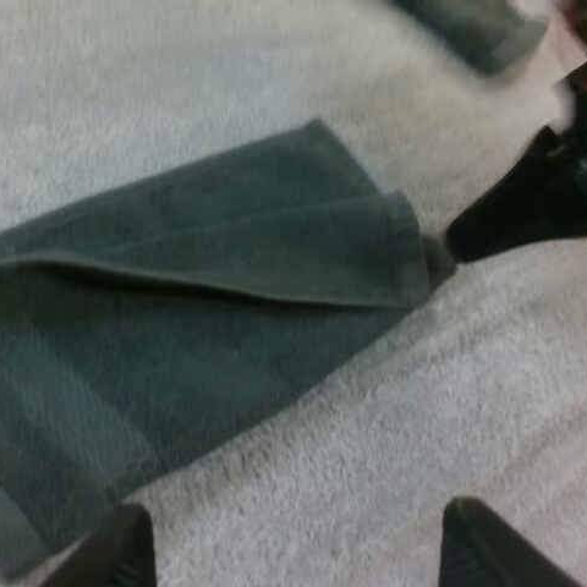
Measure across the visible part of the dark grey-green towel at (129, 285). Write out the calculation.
Real size ≈ 13.8 cm
Opposite edges: (77, 203), (226, 439)
Size in pixels = √((226 - 77)² + (439 - 203)²) = 279 px
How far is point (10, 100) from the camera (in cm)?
38.3
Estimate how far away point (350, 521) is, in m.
0.355
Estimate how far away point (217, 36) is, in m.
0.457
